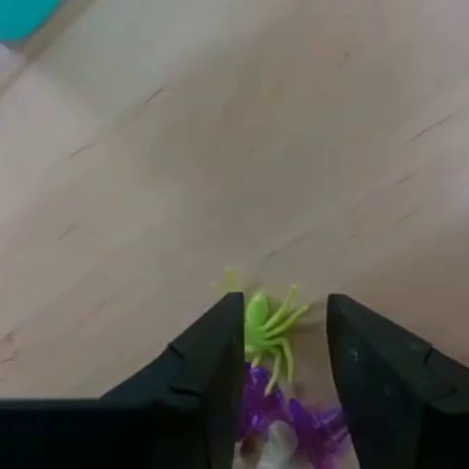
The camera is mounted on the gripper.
Operator: How far ahead, along the approach direction, is the yellow-green spider at (269, 325) from the gripper fingers? (in cm)
Robot: 0.7
Operator: Along the hand's own axes, what displacement gets it to the purple trinket at (276, 416)? (in cm) Use signs: + is right and up and forward.
Robot: [-0.2, -3.4, +0.0]
Operator: Where do I need to move, side to side and up and down, to be pointing at the yellow-green spider at (269, 325)? (in cm) Use signs: + is right and up.
Robot: [-0.4, -0.8]
